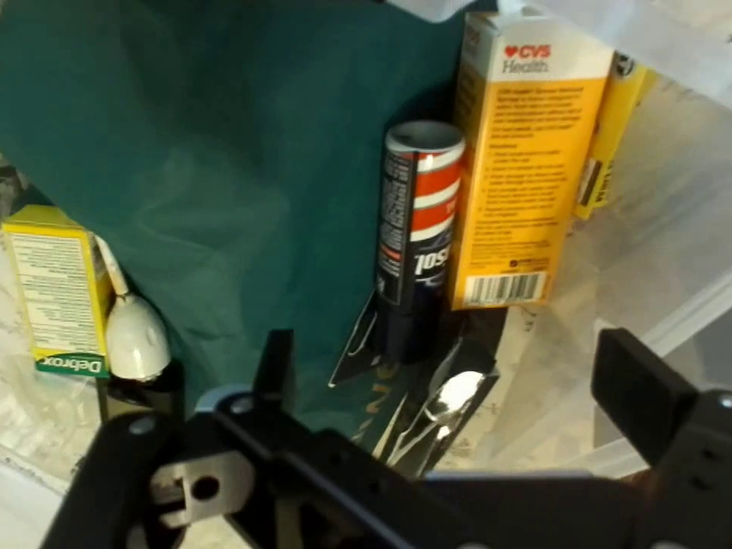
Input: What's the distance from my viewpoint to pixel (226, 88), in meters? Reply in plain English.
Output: The scene depth at pixel (226, 88) is 0.190 metres.
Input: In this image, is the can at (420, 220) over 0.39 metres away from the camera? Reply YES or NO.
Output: NO
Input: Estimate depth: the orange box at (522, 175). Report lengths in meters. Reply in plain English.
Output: The orange box at (522, 175) sits 0.250 metres from the camera.
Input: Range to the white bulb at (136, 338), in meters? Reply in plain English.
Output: From the lens, the white bulb at (136, 338) is about 0.319 metres away.
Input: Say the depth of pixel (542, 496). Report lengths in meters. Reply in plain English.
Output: Along the camera's viewing axis, pixel (542, 496) is 0.090 metres out.
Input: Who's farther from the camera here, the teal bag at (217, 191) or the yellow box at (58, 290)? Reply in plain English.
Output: Between the teal bag at (217, 191) and the yellow box at (58, 290), the object deeper in the scene is the yellow box.
